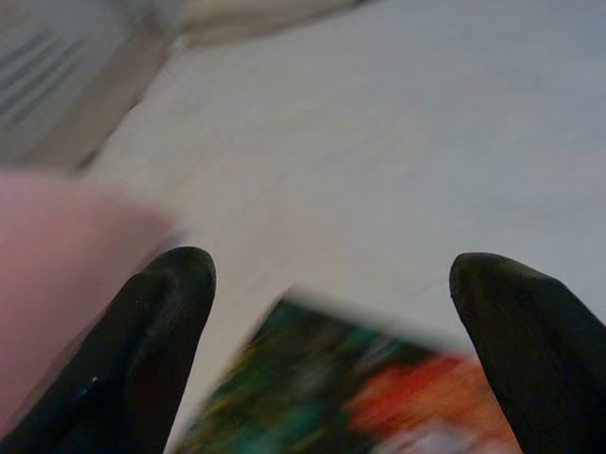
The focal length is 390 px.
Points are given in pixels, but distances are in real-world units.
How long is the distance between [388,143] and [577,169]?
0.645 ft

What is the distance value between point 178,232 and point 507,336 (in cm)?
36.7

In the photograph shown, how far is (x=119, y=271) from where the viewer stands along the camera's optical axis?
0.291 metres

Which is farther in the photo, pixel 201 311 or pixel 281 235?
pixel 281 235

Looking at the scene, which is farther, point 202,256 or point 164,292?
point 202,256

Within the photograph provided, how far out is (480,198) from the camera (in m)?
0.363

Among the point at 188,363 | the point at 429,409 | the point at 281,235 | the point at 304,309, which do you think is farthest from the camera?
the point at 281,235

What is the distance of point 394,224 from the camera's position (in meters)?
0.361

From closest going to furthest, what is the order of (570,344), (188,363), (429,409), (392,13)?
(570,344), (188,363), (429,409), (392,13)

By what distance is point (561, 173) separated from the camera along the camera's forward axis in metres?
0.365

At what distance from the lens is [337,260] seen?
340 mm

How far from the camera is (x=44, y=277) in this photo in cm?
23.8

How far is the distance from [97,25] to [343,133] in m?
0.668

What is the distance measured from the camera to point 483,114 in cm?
47.7

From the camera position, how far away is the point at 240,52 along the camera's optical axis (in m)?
0.929

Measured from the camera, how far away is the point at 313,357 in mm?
262

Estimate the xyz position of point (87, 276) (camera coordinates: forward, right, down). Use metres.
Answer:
(0.262, -0.149, 0.035)

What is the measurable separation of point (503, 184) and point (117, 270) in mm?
351

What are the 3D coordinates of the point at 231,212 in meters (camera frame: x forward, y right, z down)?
(0.432, -0.082, -0.014)

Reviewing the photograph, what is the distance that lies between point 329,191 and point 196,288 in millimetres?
343

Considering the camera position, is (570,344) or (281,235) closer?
(570,344)

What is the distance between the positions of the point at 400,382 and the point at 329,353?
50 mm

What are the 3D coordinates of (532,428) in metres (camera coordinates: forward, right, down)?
(0.070, 0.042, 0.037)
